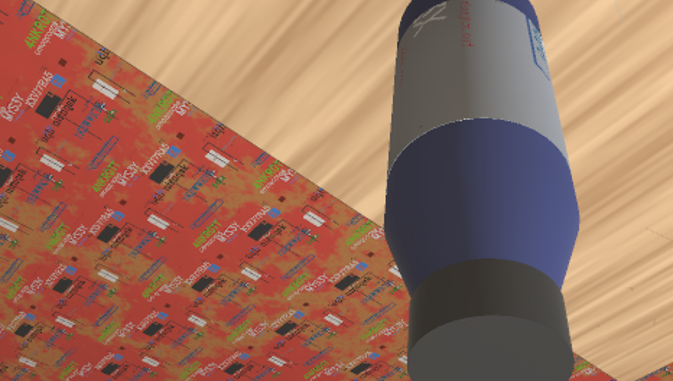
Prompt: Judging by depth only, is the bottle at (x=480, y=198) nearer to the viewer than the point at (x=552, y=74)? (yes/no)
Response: Yes

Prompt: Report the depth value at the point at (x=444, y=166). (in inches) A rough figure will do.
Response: 6 inches

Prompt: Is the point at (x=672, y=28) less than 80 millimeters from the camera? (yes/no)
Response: No

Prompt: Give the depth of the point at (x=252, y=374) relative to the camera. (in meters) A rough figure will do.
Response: 1.88 meters

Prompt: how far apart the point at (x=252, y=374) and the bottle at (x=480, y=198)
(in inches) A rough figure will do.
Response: 72 inches

